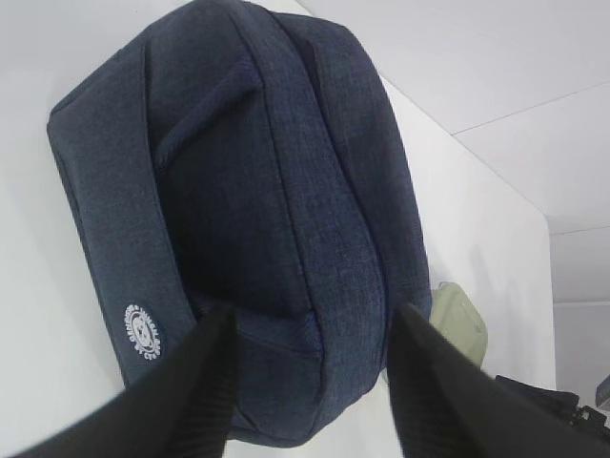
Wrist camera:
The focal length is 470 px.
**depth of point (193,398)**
Maybe 3.1 inches.

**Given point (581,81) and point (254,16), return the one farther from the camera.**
The more distant is point (581,81).

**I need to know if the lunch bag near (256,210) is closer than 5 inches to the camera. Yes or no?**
no

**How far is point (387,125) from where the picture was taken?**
Somewhere near 10.2 inches.

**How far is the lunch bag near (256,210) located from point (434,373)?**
Around 5.1 inches, point to point.

